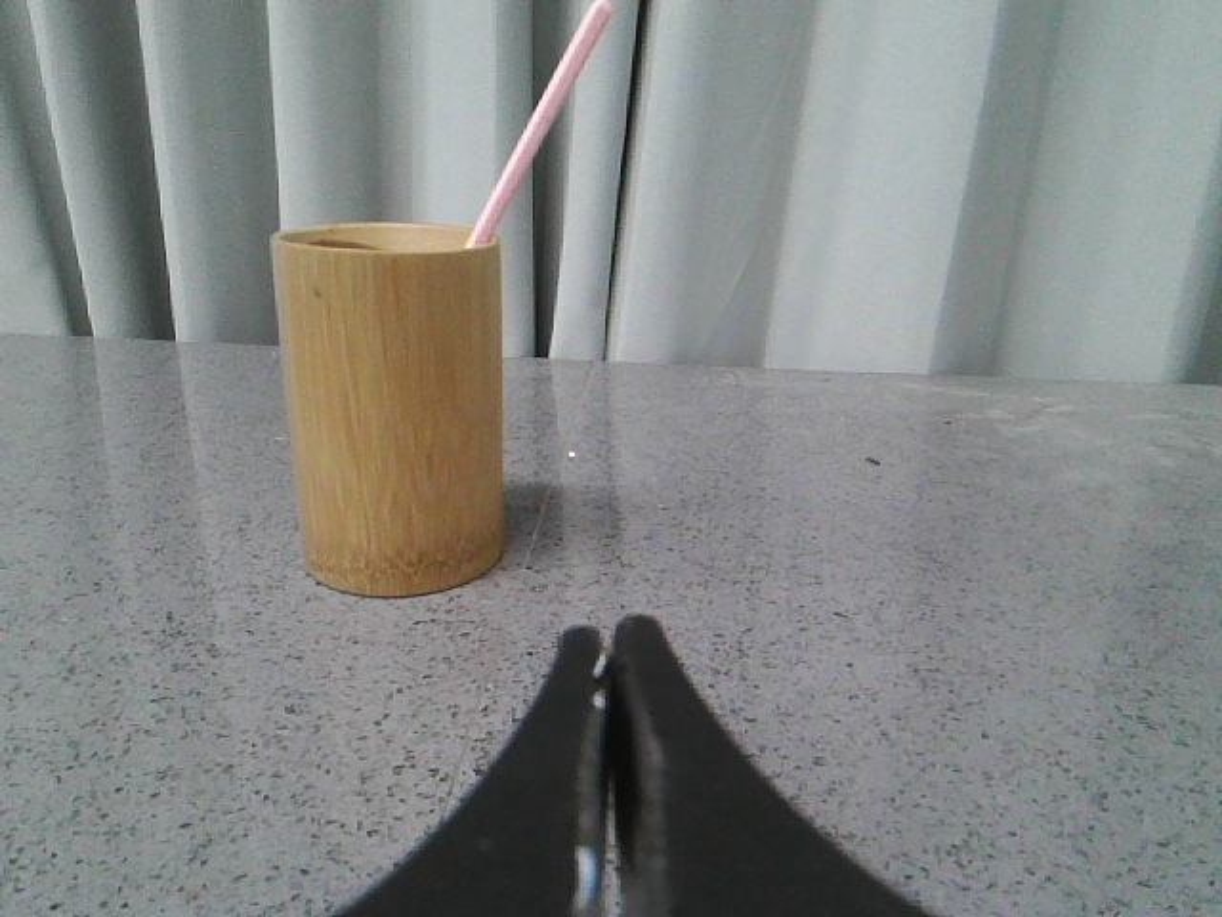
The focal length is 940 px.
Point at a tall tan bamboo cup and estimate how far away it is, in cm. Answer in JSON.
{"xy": [392, 409], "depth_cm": 32.4}
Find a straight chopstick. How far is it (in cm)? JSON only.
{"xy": [543, 125], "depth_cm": 35.0}
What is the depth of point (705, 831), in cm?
7.0
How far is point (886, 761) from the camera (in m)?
0.27
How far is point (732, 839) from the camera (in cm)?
6.9
